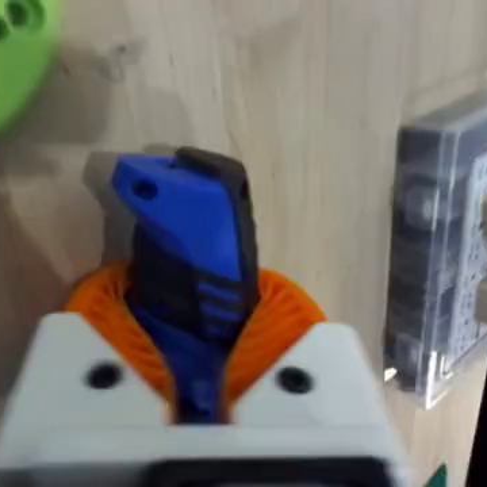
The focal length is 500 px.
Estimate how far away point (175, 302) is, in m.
0.168
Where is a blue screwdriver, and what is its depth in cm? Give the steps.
Position in the image: (183, 264)
Edge pixels: (125, 294), (257, 277)
Span in the image = sqrt((257 - 125)^2 + (294 - 277)^2) = 133 px
Real span: about 4.7 cm
Distance from the camera = focal length * real span / span in the image = 500 * 4.7 / 133 = 17.7 cm
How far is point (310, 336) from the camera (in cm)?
14.6
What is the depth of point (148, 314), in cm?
17.2
